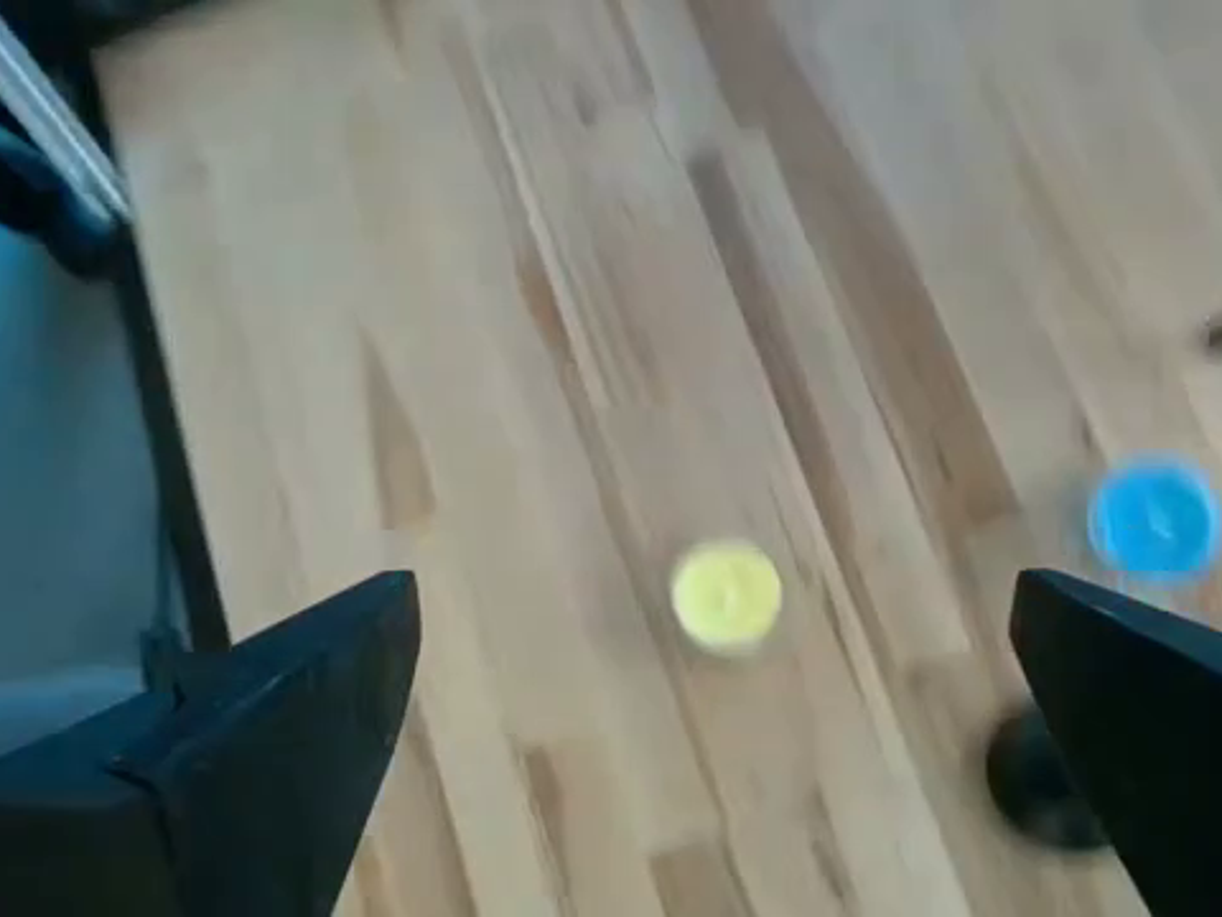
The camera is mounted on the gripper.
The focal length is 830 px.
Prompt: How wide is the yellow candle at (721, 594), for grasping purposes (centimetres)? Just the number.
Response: 4.9

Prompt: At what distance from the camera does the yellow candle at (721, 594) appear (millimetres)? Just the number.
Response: 364

